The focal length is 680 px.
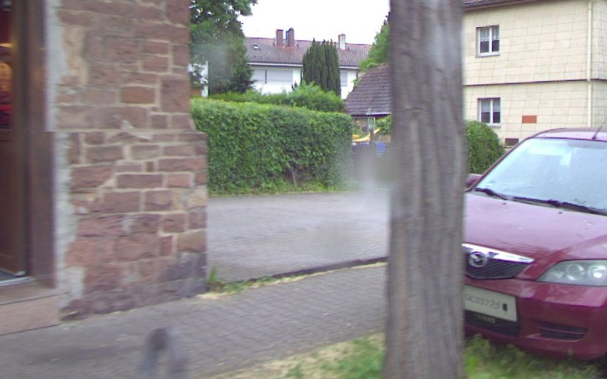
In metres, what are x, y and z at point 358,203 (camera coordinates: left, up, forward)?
(-1.11, -0.27, 13.93)

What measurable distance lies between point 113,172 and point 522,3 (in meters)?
22.7

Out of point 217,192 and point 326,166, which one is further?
point 326,166

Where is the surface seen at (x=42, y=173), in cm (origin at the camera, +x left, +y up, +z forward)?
(186, 11, 476)

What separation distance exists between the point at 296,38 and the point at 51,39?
66374 mm

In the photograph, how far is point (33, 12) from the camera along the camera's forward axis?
4.71 metres

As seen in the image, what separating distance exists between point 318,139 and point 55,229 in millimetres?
13209

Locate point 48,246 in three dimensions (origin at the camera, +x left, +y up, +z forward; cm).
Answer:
(180, -39, 475)

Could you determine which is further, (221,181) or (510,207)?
(221,181)

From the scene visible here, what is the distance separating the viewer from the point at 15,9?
476 cm

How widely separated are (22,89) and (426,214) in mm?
3061

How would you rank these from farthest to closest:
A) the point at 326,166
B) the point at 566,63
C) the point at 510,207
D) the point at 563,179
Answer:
the point at 566,63, the point at 326,166, the point at 563,179, the point at 510,207

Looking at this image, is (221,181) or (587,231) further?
(221,181)

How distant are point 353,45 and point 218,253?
65830 millimetres

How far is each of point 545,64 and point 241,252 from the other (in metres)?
19.6

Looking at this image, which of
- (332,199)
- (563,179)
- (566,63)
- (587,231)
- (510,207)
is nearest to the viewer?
(587,231)

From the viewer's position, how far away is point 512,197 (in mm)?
4796

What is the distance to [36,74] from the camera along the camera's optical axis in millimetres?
4745

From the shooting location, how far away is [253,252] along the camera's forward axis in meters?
7.67

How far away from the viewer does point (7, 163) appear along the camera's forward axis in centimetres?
504

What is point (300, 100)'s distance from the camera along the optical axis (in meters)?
32.5

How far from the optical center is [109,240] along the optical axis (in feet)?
16.1

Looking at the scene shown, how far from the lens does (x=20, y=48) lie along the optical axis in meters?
4.78
